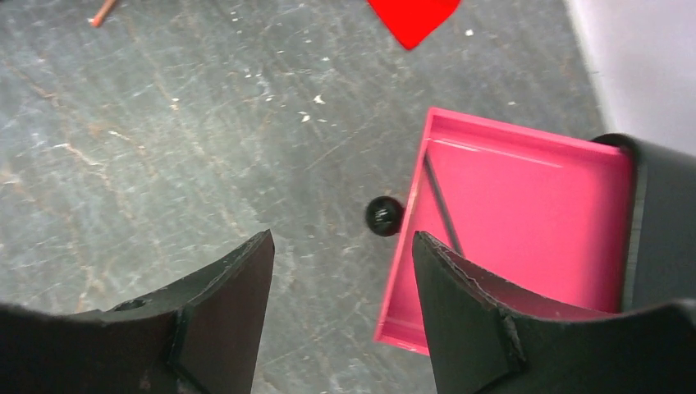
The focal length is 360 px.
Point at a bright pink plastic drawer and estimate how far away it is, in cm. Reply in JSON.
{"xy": [535, 185], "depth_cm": 27.6}
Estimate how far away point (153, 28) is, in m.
0.347
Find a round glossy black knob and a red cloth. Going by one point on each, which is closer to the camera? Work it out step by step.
Round glossy black knob: at (385, 208), depth ~ 25.6 cm
Red cloth: at (409, 26), depth ~ 40.0 cm
Compare the depths: 25.6 < 40.0
Closer to the camera: round glossy black knob
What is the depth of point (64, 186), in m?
0.321
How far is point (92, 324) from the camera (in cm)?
4.3
